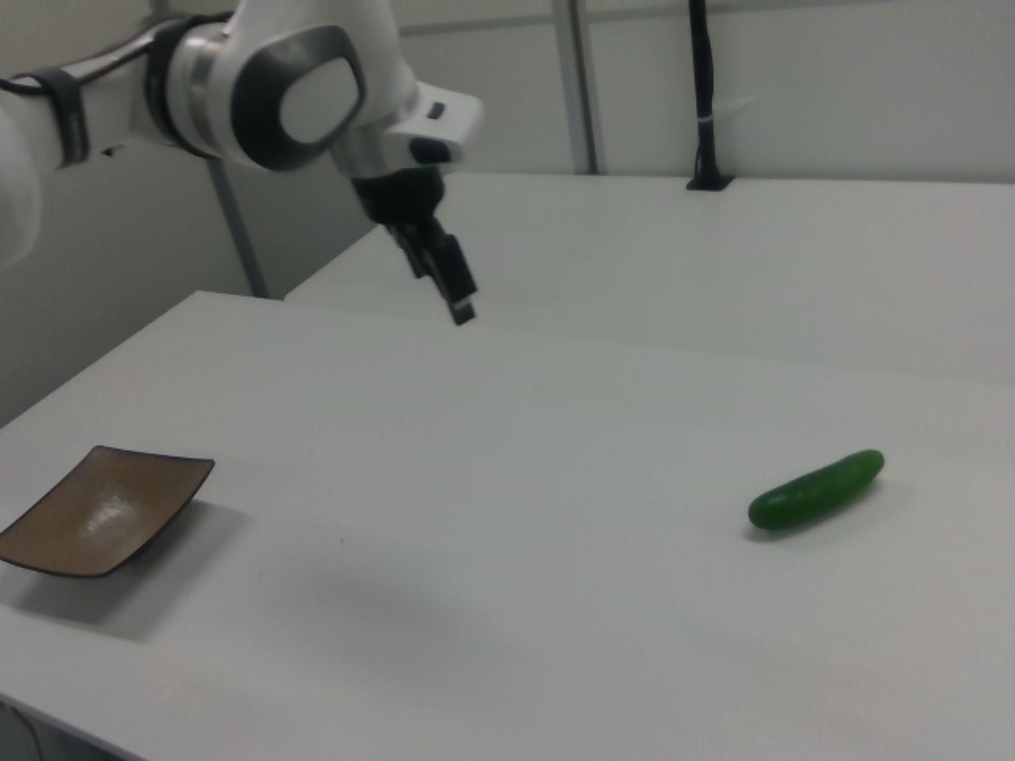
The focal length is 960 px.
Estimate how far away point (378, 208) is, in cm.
80.9
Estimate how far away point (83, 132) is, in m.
0.672
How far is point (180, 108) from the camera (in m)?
0.681
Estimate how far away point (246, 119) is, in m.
0.650
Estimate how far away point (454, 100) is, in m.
0.770
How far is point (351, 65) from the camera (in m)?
0.684
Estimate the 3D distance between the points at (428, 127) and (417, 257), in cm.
13.5
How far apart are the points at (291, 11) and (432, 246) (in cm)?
22.1
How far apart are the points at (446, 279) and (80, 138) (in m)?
0.301
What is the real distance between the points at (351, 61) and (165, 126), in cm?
14.7
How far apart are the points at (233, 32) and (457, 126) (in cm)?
17.8
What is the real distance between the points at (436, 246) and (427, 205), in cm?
3.8
